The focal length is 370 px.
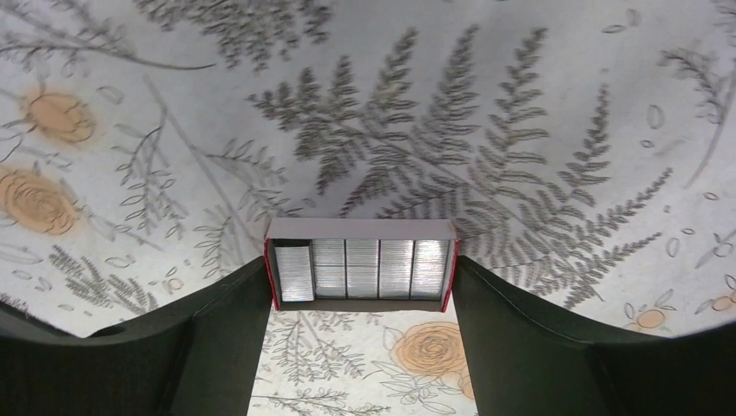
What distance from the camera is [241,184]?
133mm

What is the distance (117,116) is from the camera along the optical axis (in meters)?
0.12

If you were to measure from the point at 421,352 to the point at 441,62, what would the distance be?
0.13 metres

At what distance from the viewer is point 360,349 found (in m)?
0.18

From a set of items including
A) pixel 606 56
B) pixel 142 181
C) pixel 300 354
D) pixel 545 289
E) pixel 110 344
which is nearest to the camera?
pixel 110 344

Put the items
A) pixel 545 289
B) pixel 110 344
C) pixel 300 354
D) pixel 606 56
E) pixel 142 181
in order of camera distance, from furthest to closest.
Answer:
pixel 300 354, pixel 545 289, pixel 142 181, pixel 606 56, pixel 110 344

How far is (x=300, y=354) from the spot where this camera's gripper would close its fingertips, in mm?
67

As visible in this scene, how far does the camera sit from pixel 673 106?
119mm

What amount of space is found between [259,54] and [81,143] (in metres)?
0.07

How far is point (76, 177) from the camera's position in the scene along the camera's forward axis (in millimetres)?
131

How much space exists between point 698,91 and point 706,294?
97 mm

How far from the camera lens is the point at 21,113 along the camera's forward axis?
0.392 feet

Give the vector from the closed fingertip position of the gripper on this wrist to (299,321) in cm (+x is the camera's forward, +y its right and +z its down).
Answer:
(1.9, -2.9, 3.1)

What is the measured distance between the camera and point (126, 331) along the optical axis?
71 mm

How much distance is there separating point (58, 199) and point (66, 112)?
0.04 metres

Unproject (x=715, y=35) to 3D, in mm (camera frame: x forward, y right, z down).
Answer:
(108, 101, -51)

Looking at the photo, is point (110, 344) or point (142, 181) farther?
point (142, 181)

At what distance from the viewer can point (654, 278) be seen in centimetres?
15.6

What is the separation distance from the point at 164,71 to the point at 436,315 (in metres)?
0.14

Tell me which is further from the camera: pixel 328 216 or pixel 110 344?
pixel 328 216

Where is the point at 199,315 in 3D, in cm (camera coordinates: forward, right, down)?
(8.4, -3.8, 2.3)

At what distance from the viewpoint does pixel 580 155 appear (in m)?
0.13

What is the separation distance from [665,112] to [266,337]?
0.587 feet

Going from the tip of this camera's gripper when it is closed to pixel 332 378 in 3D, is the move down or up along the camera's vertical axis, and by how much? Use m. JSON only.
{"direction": "down", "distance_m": 0.066}

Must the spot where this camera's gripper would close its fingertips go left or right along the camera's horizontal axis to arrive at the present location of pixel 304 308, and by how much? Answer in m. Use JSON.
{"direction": "left", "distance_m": 0.023}

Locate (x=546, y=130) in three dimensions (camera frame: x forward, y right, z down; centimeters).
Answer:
(12.3, 5.8, -2.7)

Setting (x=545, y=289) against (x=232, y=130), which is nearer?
(x=232, y=130)
